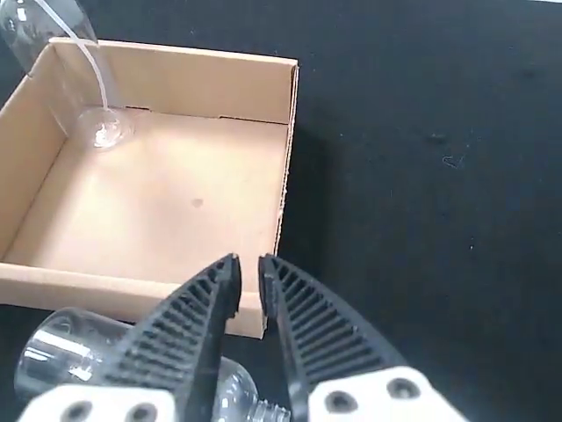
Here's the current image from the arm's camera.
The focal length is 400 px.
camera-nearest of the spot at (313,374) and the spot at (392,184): The spot at (313,374).
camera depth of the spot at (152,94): 25.6cm.
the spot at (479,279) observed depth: 21.6cm.
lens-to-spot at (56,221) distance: 22.8cm.
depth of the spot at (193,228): 22.7cm.
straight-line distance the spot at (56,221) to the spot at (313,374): 19.7cm.
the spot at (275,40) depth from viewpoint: 30.9cm.
